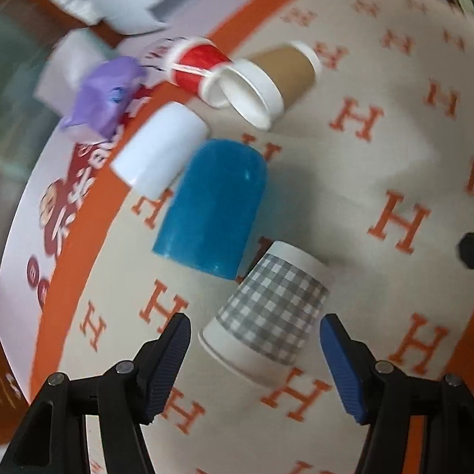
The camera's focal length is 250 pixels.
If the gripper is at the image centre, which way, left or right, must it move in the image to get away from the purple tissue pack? right
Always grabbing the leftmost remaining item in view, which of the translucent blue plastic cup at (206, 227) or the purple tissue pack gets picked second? the translucent blue plastic cup
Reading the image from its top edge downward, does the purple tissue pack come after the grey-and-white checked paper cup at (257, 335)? no
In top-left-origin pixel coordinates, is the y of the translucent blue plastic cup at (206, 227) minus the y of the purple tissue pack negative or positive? positive
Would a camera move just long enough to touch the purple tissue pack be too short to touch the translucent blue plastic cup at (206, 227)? no
